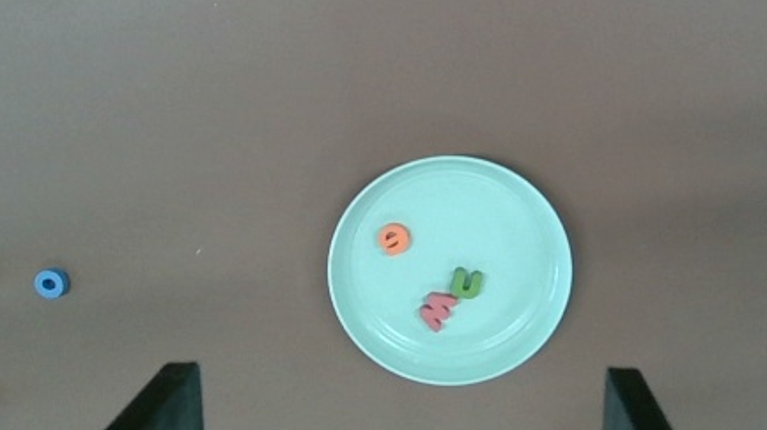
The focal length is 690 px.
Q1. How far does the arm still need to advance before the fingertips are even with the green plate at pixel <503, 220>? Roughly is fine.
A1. 40 centimetres

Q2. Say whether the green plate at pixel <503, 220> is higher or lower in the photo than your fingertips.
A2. Higher

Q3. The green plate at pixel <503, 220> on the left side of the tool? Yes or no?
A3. No

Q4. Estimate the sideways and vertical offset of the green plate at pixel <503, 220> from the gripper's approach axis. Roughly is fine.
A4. Right by 6 centimetres, down by 6 centimetres

